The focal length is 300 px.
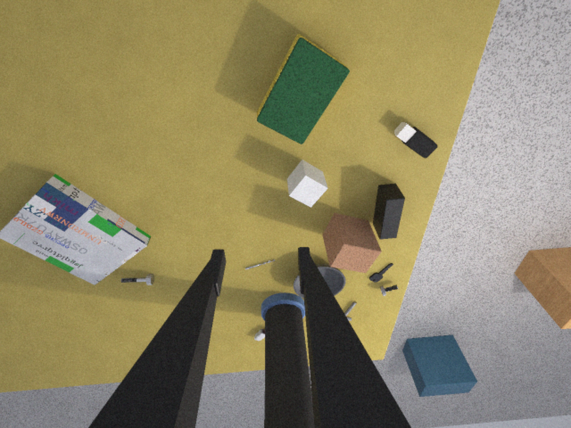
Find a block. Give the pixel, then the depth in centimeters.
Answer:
(306, 184), 38.6 centimeters

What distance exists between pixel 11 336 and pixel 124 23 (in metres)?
0.69

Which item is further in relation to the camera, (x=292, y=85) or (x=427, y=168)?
(x=427, y=168)

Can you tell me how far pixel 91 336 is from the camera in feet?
2.12

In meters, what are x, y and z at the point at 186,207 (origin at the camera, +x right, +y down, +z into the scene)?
(-0.148, -0.010, 0.448)

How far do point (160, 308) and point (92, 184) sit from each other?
293 millimetres

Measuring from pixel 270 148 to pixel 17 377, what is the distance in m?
0.87

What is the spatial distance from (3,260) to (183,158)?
371 mm

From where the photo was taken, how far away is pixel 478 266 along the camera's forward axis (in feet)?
6.57

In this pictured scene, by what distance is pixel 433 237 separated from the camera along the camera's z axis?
5.927 feet

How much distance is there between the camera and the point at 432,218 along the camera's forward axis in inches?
67.38

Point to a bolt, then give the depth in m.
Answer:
(148, 278), 0.520 m

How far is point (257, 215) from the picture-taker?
46.6 cm

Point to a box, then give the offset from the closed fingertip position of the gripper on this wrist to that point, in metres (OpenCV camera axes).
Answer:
(351, 243), offset (0.103, 0.022, 0.278)

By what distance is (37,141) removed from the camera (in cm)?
37.2

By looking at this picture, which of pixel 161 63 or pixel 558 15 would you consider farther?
pixel 558 15

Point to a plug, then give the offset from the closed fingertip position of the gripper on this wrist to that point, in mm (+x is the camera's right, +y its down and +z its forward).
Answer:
(415, 139), offset (177, -114, 240)

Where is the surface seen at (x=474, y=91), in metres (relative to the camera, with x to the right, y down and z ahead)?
(0.795, -0.517, 1.272)

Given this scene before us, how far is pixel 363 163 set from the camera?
1.380 ft

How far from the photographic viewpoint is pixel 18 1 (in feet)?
0.94

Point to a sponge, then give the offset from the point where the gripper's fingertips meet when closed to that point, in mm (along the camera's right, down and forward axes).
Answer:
(302,90), offset (29, -153, 182)

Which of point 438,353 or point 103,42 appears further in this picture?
point 438,353
